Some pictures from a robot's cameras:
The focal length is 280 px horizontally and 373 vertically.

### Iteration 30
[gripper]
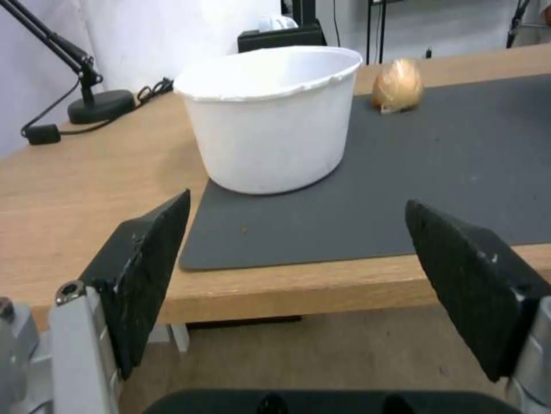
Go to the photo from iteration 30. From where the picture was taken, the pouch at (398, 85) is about 45.0 cm away.
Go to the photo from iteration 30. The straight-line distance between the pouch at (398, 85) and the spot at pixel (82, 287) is 48.1 cm.

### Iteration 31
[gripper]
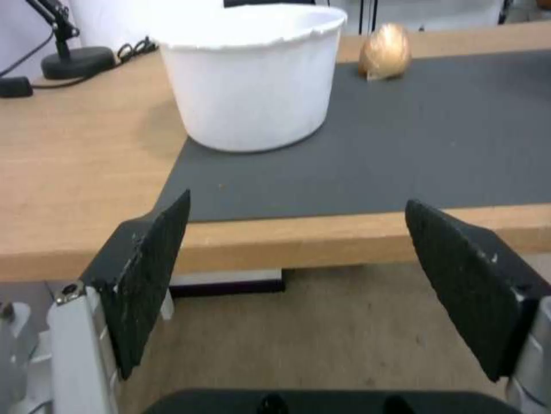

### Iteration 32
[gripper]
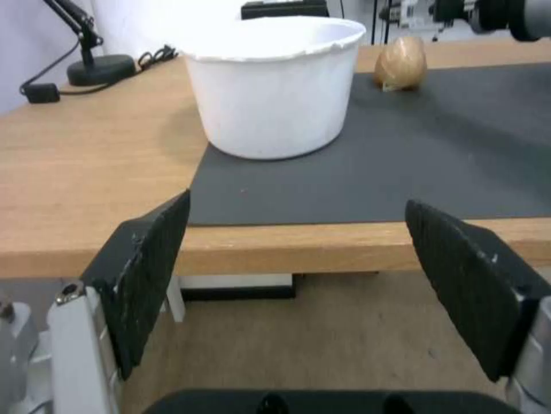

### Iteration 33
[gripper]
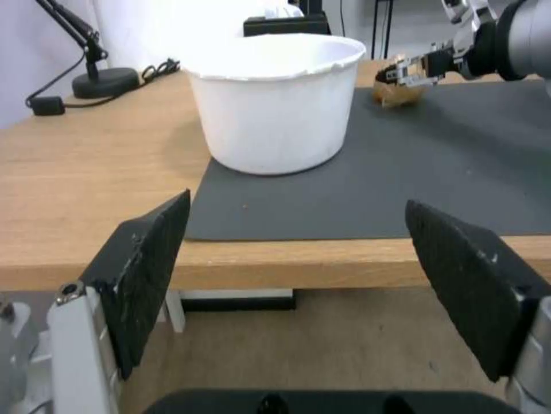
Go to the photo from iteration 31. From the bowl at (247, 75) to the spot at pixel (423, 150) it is 20.4 cm.
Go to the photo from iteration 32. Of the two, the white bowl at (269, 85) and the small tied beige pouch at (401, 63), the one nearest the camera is the white bowl.
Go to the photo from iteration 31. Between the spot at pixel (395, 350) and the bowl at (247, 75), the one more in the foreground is the bowl at (247, 75).
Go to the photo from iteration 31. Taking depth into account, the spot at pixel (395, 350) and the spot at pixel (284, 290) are 45.9 cm apart.
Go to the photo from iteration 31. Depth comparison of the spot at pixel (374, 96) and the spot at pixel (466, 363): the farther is the spot at pixel (466, 363).
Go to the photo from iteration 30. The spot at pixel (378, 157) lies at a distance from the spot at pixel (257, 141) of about 17.7 cm.
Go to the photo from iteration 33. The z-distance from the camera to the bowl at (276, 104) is 28.3 cm.
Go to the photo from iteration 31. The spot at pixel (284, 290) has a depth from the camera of 120.1 cm.
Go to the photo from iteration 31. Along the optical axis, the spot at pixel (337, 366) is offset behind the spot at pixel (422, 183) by 70.3 cm.
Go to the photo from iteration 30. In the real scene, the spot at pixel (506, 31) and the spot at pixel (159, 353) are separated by 369.7 cm, point to point.
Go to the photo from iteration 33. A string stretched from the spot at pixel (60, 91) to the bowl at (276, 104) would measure 83.8 cm.
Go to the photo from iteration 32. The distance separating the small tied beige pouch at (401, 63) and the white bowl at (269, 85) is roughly 28.5 cm.
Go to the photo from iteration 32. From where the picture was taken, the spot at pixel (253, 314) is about 115.4 cm away.
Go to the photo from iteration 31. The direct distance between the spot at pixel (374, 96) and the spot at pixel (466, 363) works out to 91.0 cm.
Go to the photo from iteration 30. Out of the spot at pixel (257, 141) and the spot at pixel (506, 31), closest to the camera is the spot at pixel (257, 141).
